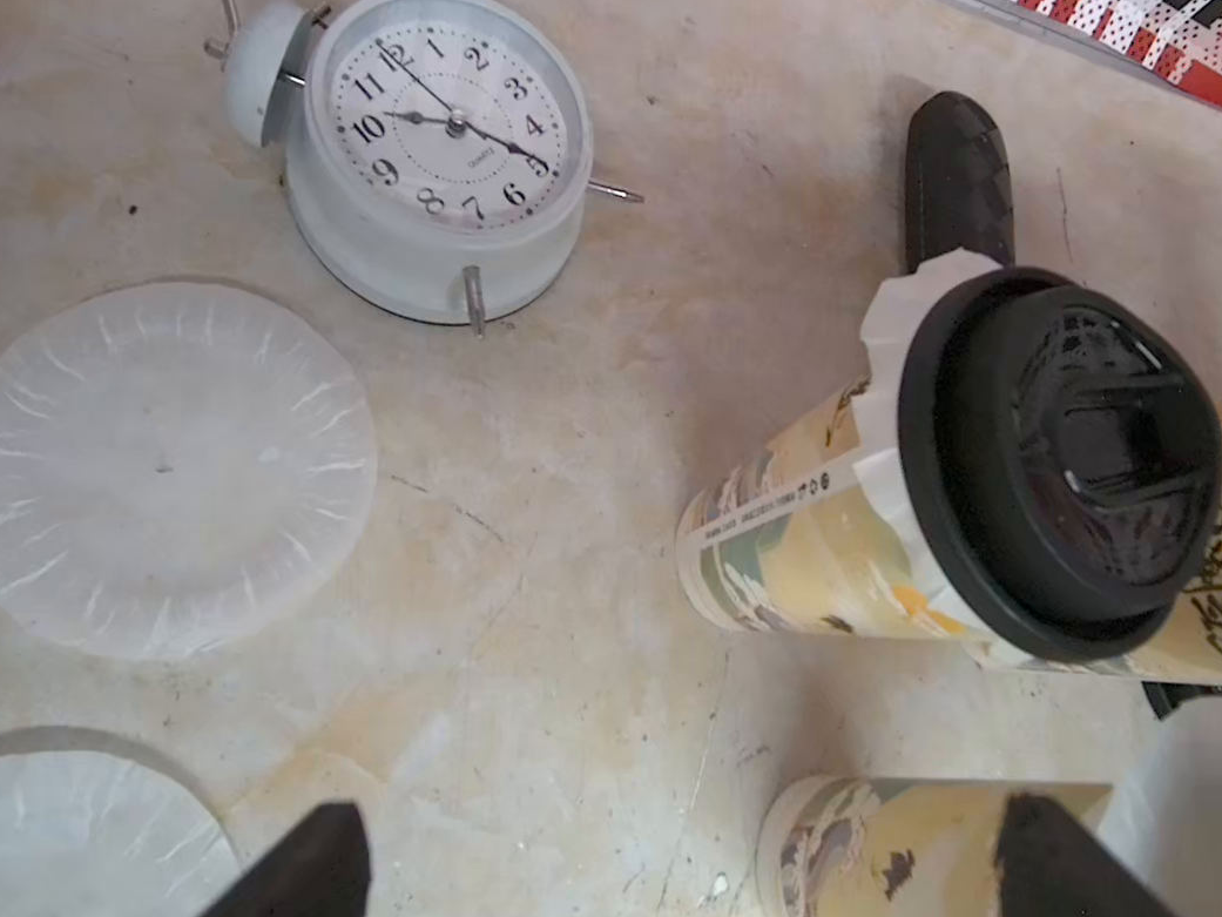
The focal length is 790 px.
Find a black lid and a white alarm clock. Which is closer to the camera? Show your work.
Black lid: pixel (1057, 413), depth ≈ 17.7 cm
White alarm clock: pixel (414, 95), depth ≈ 29.5 cm
Compare the depths: 17.7 < 29.5
Closer to the camera: black lid
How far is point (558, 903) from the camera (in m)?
0.275
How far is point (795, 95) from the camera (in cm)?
43.6
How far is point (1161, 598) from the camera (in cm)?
17.4
